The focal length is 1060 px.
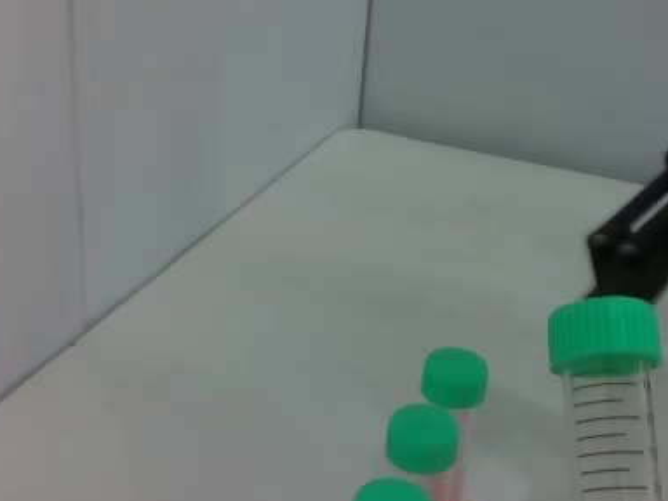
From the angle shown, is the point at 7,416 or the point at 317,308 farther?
the point at 317,308

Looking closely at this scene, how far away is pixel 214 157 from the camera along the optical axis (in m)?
0.621

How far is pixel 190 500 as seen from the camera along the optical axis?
0.429m

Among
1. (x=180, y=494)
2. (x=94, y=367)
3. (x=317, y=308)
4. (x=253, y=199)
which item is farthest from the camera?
(x=253, y=199)

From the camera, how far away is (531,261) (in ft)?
2.117

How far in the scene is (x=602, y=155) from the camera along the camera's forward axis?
2.565 feet

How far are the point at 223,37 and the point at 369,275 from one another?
15.6 centimetres

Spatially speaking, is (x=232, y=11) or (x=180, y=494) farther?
(x=232, y=11)

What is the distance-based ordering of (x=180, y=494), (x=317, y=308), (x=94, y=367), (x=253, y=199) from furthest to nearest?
(x=253, y=199)
(x=317, y=308)
(x=94, y=367)
(x=180, y=494)

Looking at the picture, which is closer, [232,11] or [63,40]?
[63,40]

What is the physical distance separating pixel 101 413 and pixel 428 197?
31.5 cm

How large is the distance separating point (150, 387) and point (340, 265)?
0.162 m

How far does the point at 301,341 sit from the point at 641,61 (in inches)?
14.12

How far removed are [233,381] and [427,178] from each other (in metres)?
0.290

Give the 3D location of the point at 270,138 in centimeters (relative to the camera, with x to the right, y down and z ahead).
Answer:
(-4.1, -7.2, 68.8)

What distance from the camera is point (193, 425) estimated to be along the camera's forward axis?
1.552 ft

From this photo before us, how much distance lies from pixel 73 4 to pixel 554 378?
0.942 ft

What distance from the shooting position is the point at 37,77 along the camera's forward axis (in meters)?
0.448

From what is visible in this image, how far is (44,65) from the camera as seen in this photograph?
1.480 feet

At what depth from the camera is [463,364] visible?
0.325 metres

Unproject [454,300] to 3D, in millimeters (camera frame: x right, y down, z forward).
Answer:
(68, 28, 595)

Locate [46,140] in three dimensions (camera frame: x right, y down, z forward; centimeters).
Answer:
(-12.3, -4.7, 46.4)

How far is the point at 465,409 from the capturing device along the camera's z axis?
32.2 cm
